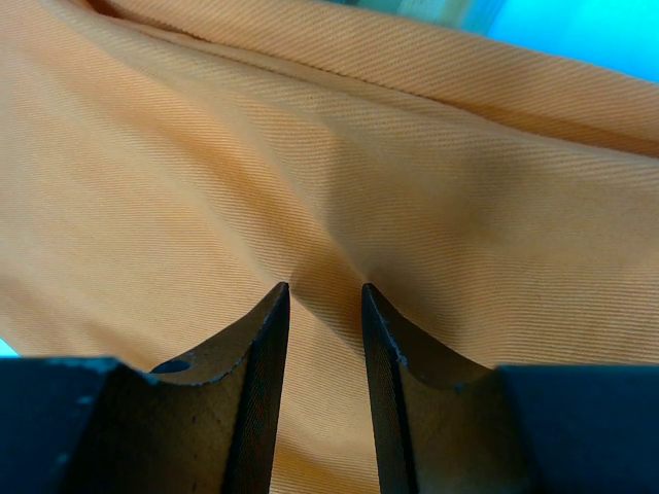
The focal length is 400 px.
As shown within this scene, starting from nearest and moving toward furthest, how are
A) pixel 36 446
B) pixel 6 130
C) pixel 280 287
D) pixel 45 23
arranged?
pixel 36 446
pixel 280 287
pixel 45 23
pixel 6 130

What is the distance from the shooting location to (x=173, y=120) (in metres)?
0.179

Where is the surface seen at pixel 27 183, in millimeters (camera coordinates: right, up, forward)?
(-176, 36, 231)

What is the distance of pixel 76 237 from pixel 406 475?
225mm

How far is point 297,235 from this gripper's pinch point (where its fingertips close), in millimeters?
29

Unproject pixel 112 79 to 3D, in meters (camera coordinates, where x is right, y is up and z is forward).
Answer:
(-0.103, 0.079, 0.188)

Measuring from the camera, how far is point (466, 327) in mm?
143

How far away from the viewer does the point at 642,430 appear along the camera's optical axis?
31 mm

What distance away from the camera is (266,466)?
97mm

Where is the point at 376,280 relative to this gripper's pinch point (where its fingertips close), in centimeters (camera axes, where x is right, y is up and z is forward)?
(2.0, 0.5, 0.4)

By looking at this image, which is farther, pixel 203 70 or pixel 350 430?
pixel 350 430

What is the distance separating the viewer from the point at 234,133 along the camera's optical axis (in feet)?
0.534

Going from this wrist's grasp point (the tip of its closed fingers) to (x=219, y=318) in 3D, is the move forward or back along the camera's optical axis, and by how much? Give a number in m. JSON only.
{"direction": "forward", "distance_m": 0.050}

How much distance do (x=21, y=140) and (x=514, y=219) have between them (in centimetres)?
25.8

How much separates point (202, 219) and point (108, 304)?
0.086 meters

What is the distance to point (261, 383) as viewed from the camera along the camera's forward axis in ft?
0.287

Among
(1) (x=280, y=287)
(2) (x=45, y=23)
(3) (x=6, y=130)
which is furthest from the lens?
(3) (x=6, y=130)

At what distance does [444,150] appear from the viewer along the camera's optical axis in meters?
0.108

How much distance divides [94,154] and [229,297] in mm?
104

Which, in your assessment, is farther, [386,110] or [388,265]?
[388,265]

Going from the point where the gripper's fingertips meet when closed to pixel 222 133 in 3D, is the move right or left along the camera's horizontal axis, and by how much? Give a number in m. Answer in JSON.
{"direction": "left", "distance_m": 0.043}

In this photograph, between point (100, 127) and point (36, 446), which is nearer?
point (36, 446)

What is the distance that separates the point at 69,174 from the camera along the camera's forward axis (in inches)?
8.57

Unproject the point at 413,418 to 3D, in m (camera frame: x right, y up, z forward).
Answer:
(0.011, -0.024, 0.055)

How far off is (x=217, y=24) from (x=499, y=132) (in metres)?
0.087

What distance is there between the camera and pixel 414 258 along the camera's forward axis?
0.141 m

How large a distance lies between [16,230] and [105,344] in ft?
0.295
